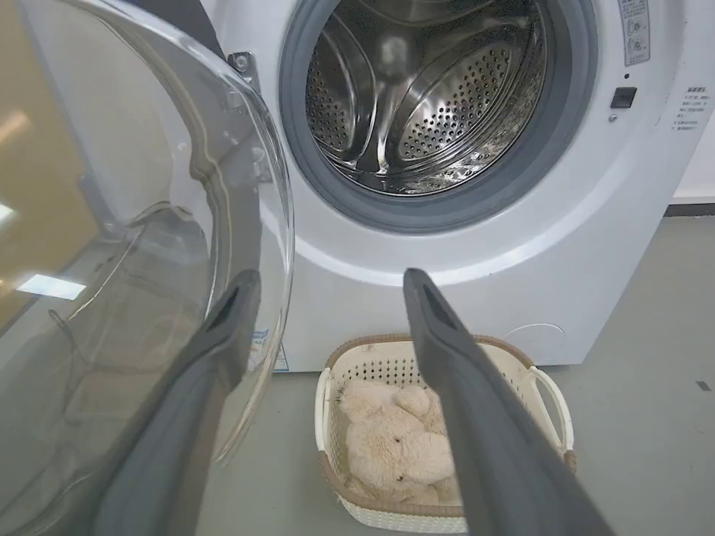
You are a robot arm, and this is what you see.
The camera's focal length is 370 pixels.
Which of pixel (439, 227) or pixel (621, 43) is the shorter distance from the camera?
Pixel (621, 43).

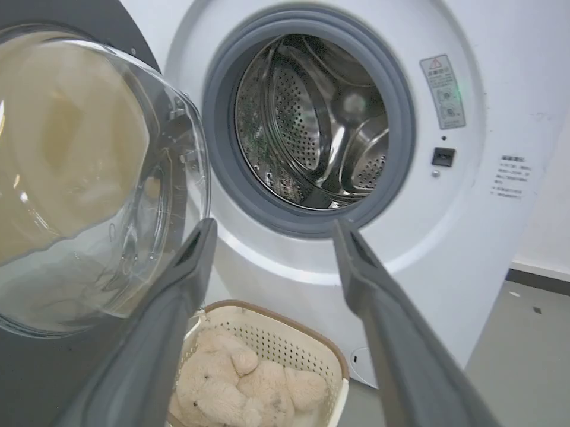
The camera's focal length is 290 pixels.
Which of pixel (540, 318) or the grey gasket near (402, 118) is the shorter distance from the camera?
The grey gasket near (402, 118).

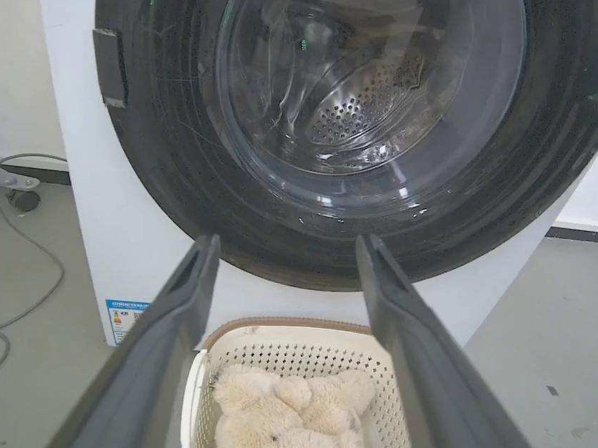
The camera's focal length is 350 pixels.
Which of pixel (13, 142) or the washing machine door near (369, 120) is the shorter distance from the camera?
The washing machine door near (369, 120).

